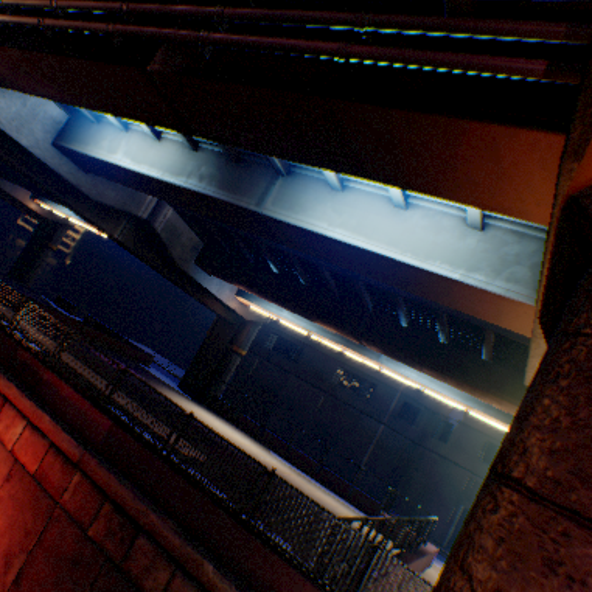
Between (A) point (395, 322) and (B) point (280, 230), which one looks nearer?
(B) point (280, 230)

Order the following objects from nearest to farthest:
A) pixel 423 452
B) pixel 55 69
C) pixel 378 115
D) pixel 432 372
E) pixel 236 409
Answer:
pixel 378 115, pixel 55 69, pixel 432 372, pixel 236 409, pixel 423 452

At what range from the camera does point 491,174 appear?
7.08 m

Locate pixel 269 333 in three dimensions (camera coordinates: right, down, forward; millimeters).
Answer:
(-2798, 3554, 48808)

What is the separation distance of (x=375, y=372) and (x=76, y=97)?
119 feet

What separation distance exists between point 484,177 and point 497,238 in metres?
4.41

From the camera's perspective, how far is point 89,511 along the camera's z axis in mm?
11489

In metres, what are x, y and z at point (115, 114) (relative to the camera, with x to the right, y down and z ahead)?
(-4.57, -4.61, 11.95)

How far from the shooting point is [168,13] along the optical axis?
8.79 m

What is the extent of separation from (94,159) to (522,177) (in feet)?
50.4

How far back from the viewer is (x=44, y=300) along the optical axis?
1683 inches

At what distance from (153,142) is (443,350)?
568 inches

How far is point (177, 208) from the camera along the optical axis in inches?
1000

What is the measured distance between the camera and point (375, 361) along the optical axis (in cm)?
2831

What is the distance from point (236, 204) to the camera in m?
14.1

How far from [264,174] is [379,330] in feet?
37.1

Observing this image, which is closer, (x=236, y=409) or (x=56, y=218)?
(x=236, y=409)

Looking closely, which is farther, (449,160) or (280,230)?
(280,230)

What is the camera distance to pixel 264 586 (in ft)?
32.5

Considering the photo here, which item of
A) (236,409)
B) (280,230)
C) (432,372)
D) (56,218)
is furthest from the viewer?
(56,218)

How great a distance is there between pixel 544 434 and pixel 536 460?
2.5 inches

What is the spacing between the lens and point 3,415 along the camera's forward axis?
531 inches

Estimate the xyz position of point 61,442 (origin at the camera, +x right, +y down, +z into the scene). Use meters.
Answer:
(-6.09, 3.77, 12.28)
